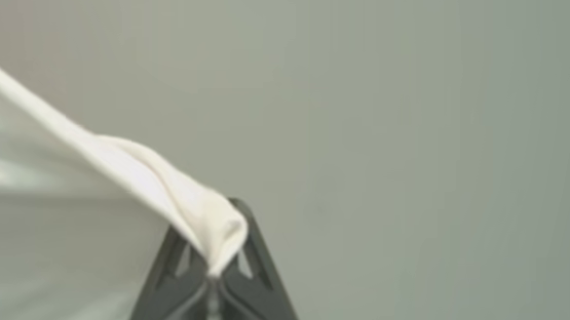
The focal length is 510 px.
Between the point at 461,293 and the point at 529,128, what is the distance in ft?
0.399

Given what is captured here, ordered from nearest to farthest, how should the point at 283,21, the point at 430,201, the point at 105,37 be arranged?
the point at 105,37
the point at 283,21
the point at 430,201

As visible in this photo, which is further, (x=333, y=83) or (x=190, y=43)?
(x=333, y=83)

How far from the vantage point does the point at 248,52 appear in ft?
0.824

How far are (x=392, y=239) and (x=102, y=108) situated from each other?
0.662ft

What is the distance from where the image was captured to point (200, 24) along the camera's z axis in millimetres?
238

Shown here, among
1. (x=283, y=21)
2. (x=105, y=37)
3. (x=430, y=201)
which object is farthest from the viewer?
(x=430, y=201)

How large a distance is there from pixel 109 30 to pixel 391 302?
0.261 m

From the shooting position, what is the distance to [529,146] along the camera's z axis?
0.330 m

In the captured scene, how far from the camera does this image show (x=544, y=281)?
37.6cm

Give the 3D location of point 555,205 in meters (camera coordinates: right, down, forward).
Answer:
(0.169, 0.029, 0.350)

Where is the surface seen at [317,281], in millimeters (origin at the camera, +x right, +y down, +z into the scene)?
(21, 82, 346)

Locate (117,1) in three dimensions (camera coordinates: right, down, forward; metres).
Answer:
(-0.077, -0.074, 0.224)

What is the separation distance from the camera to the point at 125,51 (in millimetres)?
234

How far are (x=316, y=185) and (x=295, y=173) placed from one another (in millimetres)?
17

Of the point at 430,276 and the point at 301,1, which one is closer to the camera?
the point at 301,1

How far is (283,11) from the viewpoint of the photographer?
25.4cm

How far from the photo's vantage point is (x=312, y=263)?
13.29 inches

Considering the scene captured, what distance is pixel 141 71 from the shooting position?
0.240m

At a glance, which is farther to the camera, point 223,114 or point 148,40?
point 223,114

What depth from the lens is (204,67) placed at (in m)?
0.247

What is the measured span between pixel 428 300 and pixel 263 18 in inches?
9.11

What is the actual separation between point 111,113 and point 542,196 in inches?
10.66
